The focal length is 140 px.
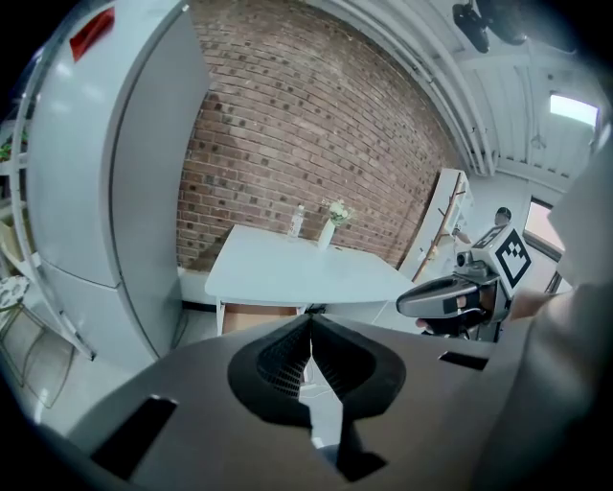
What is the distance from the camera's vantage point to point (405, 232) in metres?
1.42

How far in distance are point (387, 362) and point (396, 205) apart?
147.4 cm

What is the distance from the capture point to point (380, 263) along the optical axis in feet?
3.64

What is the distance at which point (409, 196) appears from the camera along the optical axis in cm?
122.9

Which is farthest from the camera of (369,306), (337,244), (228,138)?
(337,244)

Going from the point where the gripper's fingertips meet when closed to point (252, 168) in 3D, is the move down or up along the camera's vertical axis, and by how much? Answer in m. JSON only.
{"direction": "up", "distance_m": 0.488}

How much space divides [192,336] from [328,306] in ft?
3.49

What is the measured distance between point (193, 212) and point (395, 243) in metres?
1.77

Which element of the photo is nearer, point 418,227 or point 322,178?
point 322,178

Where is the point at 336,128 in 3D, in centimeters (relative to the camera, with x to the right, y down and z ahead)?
(18.3, -75.3, 77.0)

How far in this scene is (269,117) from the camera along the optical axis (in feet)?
2.08

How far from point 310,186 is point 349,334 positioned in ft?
3.03

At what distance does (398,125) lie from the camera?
2.866 feet

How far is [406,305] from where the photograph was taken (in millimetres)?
158

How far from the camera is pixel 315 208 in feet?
3.17

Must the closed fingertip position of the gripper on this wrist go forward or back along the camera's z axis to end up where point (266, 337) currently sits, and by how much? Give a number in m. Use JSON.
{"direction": "back", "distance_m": 0.039}

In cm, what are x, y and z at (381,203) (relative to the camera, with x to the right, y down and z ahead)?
(63.4, -35.8, 114.5)

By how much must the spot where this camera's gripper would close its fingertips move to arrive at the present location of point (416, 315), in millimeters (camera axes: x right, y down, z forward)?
(130, 38, 39)

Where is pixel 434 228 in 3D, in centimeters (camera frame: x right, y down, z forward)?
(134.9, -17.6, 125.3)

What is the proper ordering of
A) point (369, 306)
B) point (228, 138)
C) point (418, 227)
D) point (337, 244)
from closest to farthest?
point (228, 138) → point (369, 306) → point (337, 244) → point (418, 227)

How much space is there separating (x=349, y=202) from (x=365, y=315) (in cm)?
79.2

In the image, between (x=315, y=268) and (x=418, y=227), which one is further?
(x=418, y=227)

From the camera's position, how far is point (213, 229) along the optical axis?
31.04 inches

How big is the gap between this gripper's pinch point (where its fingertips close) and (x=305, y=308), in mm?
471

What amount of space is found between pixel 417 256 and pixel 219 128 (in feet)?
6.60

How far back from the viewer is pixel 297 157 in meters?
0.79

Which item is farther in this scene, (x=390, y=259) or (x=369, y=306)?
(x=390, y=259)
